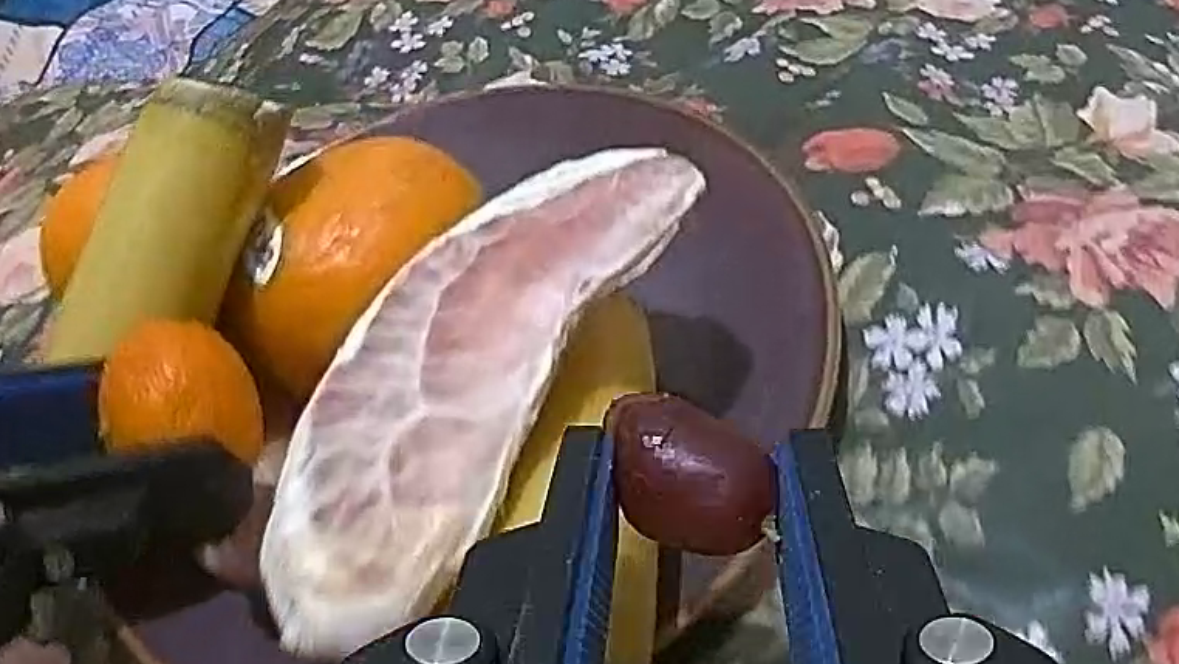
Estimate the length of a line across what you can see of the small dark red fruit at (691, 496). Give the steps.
Actual span: about 1.9 cm
Edges: (691, 403), (691, 553)
Span in the image = 553 - 403 = 150 px
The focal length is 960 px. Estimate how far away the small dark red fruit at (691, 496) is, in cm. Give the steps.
Depth = focal length * actual span / span in the image = 960 * 1.9 / 150 = 12.2 cm
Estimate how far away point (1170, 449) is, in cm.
17.8
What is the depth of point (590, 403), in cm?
16.5
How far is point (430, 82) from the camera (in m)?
0.414
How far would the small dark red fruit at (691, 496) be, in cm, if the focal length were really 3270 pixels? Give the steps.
Depth = focal length * actual span / span in the image = 3270 * 1.9 / 150 = 41.4 cm
